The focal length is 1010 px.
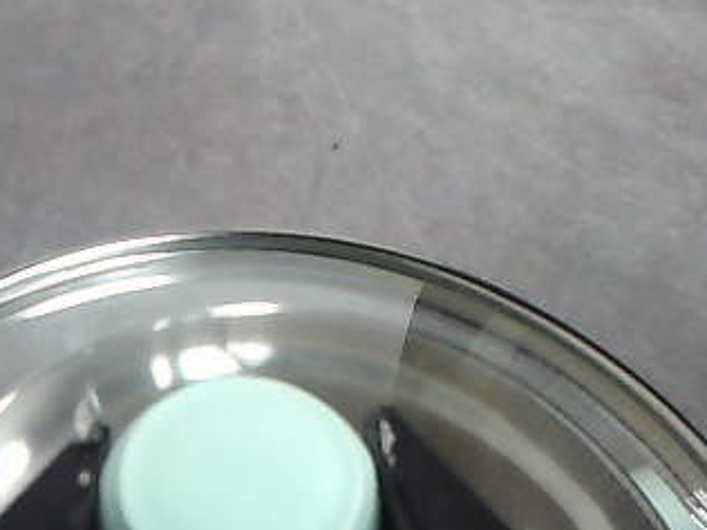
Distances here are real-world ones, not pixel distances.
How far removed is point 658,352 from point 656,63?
250mm

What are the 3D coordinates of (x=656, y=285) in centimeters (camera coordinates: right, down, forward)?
(13.9, 0.9, 49.3)

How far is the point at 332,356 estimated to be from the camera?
180mm

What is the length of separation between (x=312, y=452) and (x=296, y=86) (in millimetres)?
488

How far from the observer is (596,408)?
7.00 inches

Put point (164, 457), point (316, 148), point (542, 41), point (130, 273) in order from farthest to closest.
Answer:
point (542, 41) > point (316, 148) > point (130, 273) > point (164, 457)

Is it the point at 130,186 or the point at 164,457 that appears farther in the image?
the point at 130,186

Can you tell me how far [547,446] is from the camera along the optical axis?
17.7 centimetres

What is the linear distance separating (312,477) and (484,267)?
15.14 inches

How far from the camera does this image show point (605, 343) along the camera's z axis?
1.511 ft

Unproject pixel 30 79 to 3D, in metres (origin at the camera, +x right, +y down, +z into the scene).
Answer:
(-0.182, -0.105, 0.554)

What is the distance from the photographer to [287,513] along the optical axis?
0.105 metres

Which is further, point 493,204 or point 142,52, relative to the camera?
point 142,52

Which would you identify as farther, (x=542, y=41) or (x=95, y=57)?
(x=542, y=41)

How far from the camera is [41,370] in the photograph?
0.167 m

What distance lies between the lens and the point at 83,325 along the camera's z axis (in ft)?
0.567

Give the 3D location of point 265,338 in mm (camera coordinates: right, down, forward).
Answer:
(-15, 13, 178)

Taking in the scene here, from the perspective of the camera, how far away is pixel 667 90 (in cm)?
62.3

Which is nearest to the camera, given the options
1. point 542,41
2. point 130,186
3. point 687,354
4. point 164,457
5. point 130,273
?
point 164,457

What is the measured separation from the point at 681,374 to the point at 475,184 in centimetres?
14.1

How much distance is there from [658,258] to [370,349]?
35.7cm

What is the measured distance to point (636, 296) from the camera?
0.486m

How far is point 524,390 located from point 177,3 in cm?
51.3
